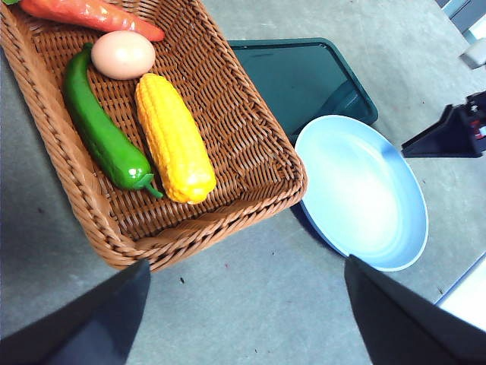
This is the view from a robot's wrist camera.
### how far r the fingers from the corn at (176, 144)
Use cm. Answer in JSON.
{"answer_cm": 18.4}

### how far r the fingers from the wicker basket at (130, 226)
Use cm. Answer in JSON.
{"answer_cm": 19.0}

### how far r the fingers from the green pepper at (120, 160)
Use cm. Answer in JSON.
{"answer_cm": 19.0}

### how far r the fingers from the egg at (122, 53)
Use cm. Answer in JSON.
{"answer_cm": 27.0}

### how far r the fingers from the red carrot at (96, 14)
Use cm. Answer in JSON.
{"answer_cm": 30.1}

